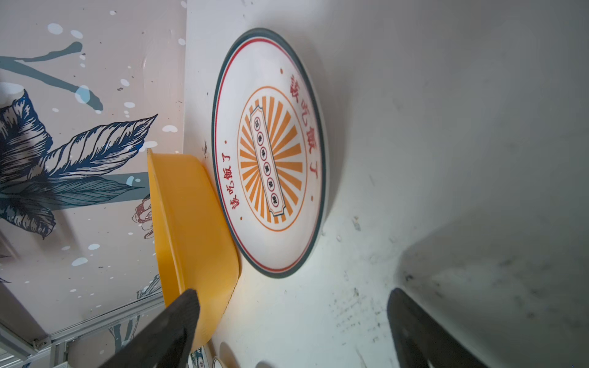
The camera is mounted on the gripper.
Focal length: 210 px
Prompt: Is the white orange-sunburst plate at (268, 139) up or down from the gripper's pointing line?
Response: up

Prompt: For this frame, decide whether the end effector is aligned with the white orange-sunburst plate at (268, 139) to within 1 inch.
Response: No.

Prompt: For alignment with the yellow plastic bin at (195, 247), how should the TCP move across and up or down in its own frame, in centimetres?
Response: left: 11.0; down: 8.1

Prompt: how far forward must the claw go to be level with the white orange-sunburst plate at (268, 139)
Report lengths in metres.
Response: 0.107

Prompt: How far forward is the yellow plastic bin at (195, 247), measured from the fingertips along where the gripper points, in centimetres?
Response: 11.7

